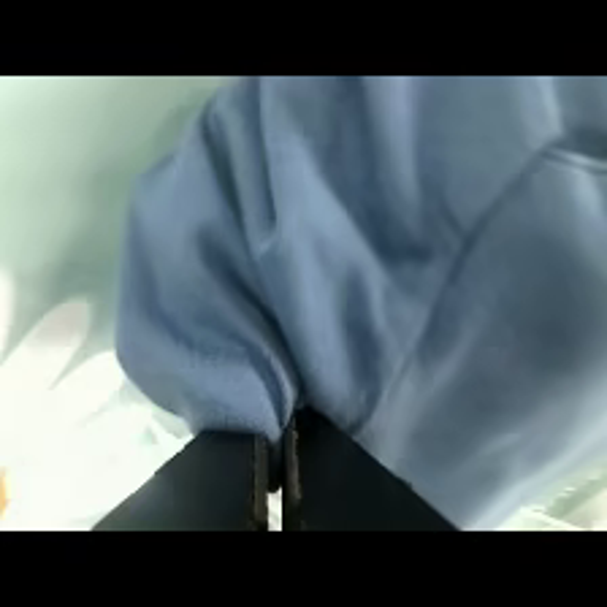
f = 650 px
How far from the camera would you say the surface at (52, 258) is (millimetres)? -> Around 159 mm.
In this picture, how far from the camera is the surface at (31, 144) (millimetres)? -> Around 148 mm.
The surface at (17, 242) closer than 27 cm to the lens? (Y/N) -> Y.
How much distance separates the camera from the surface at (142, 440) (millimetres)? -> Around 191 mm.
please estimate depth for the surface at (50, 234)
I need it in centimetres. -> Around 16 cm.
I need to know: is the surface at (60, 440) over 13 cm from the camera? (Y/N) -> Y.
